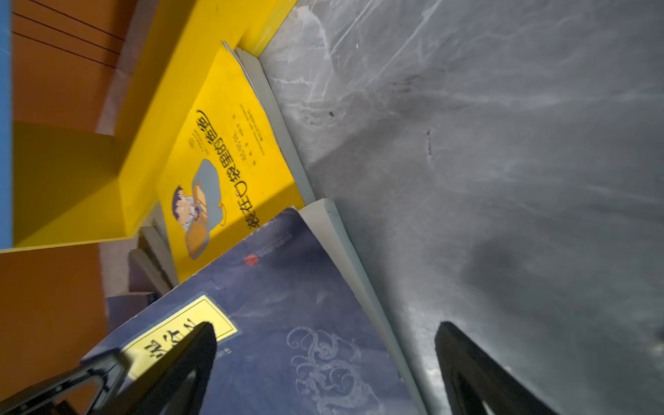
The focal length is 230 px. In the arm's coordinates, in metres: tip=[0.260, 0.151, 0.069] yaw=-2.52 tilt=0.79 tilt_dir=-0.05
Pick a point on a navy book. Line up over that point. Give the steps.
Navy book: pixel (303, 356)
Going straight down, the gripper lands at: (360, 306)
Gap right in the image ≈ -0.034 m
Gap up in the image ≈ -0.034 m
Image right, in the arm's axes = (cos(yaw), sin(yaw)) = (cos(-2.52), sin(-2.52)) = (-0.813, -0.582)
Image up, in the arm's axes = (-sin(yaw), cos(yaw)) = (0.582, -0.813)
Move = gap right * image right + gap up * image up = -0.034 * (-0.813, -0.582) + (-0.034) * (0.582, -0.813) = (0.008, 0.047) m
New position = tip + move = (0.260, 0.151) + (0.008, 0.047) = (0.268, 0.198) m
Length of the move = sqrt(0.008^2 + 0.047^2) = 0.048 m
Lined up before moving (within 0.02 m)? 0.048 >= 0.02, so no
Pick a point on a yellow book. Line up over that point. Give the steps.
Yellow book: pixel (227, 185)
Going straight down, the gripper lands at: (360, 306)
Gap right in the image ≈ -0.138 m
Gap up in the image ≈ 0.063 m
Image right, in the arm's axes = (cos(yaw), sin(yaw)) = (cos(-2.52), sin(-2.52)) = (-0.813, -0.582)
Image up, in the arm's axes = (-sin(yaw), cos(yaw)) = (0.582, -0.813)
Move = gap right * image right + gap up * image up = -0.138 * (-0.813, -0.582) + 0.063 * (0.582, -0.813) = (0.149, 0.029) m
New position = tip + move = (0.260, 0.151) + (0.149, 0.029) = (0.409, 0.180) m
Length of the move = sqrt(0.149^2 + 0.029^2) = 0.152 m
Lined up before moving (within 0.02 m)? 0.152 >= 0.02, so no
